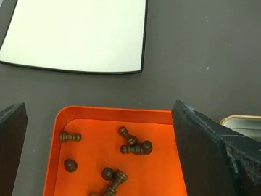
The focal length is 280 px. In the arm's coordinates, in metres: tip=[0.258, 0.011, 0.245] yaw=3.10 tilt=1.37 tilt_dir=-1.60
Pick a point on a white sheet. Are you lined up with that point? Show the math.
White sheet: pixel (79, 15)
Spot straight below the gripper: (112, 174)
Offset right in the picture: about -0.047 m
Offset up in the picture: about 0.239 m
Picture right, in the arm's axes = (cos(yaw), sin(yaw)) = (cos(3.10), sin(3.10)) = (-0.999, 0.042)
Picture up, in the arm's axes = (-sin(yaw), cos(yaw)) = (-0.042, -0.999)
Move = offset right * picture right + offset up * picture up = -0.047 * (-0.999, 0.042) + 0.239 * (-0.042, -0.999) = (0.037, -0.241) m
New position = tip + move = (0.258, 0.011) + (0.037, -0.241) = (0.295, -0.230) m
Length of the move = sqrt(0.037^2 + (-0.241)^2) = 0.244 m
Lined up (within 0.02 m)? 0.244 >= 0.02, so no
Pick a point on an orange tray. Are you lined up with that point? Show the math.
Orange tray: pixel (79, 115)
Spot straight below the gripper: (112, 174)
Offset right in the picture: about -0.041 m
Offset up in the picture: about 0.072 m
Picture right, in the arm's axes = (cos(yaw), sin(yaw)) = (cos(3.10), sin(3.10)) = (-0.999, 0.042)
Picture up, in the arm's axes = (-sin(yaw), cos(yaw)) = (-0.042, -0.999)
Move = offset right * picture right + offset up * picture up = -0.041 * (-0.999, 0.042) + 0.072 * (-0.042, -0.999) = (0.038, -0.074) m
New position = tip + move = (0.258, 0.011) + (0.038, -0.074) = (0.296, -0.063) m
Length of the move = sqrt(0.038^2 + (-0.074)^2) = 0.083 m
Lined up (within 0.02 m)? 0.083 >= 0.02, so no
